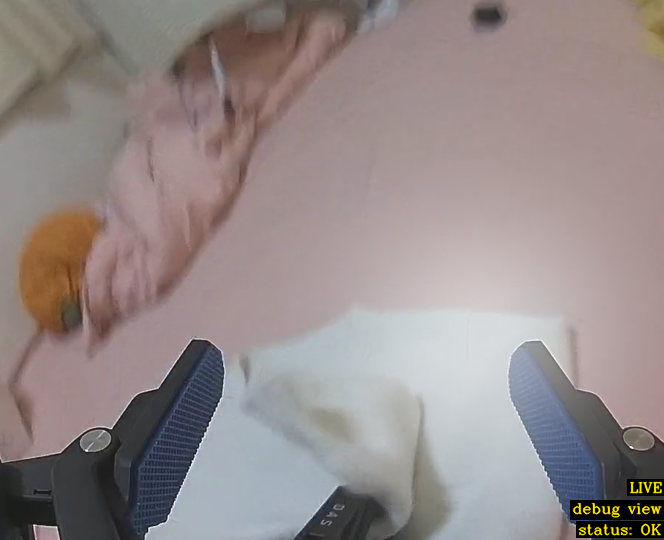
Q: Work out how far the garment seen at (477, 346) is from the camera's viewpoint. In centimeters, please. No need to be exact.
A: Its depth is about 33 centimetres.
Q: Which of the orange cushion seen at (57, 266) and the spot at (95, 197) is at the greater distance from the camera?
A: The spot at (95, 197) is the farther one.
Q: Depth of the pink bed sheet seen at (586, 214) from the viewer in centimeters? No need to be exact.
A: 35 centimetres.
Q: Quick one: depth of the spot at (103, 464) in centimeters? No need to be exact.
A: Looks like 7 centimetres.
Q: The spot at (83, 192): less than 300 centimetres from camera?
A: Yes.
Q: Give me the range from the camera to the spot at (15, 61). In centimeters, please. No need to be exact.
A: 118 centimetres from the camera.
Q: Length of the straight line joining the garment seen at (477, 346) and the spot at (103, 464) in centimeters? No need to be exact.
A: Around 30 centimetres, point to point.
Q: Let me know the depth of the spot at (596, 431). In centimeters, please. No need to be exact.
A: Its depth is about 7 centimetres.
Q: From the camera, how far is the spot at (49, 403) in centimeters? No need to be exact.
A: It's about 83 centimetres away.
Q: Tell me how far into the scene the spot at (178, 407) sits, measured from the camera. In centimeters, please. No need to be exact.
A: I'd estimate 9 centimetres.
